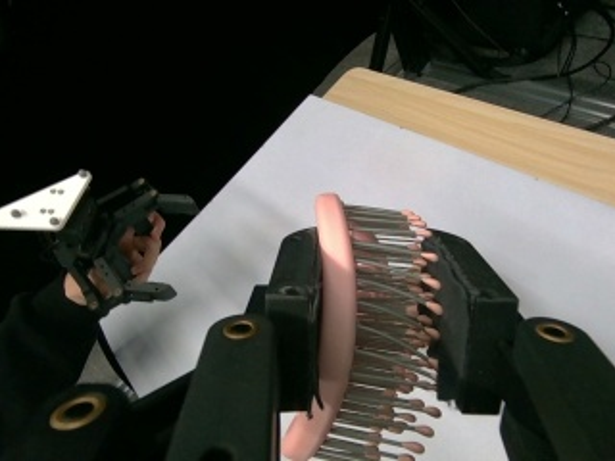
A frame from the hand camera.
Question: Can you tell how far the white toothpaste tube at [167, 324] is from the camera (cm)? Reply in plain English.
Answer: I don't see any white toothpaste tube in this image.

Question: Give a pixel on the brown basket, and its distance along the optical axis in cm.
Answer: I don't see any brown basket in this image.

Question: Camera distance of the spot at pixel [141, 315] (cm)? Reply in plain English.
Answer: About 61.5 centimetres from the camera.

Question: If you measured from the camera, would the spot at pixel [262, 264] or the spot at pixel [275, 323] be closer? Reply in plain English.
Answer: The spot at pixel [275, 323] is in front.

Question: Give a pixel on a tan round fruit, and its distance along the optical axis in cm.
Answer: This image doesn't seem to have a tan round fruit in it.

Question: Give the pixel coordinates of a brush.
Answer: [346, 317]

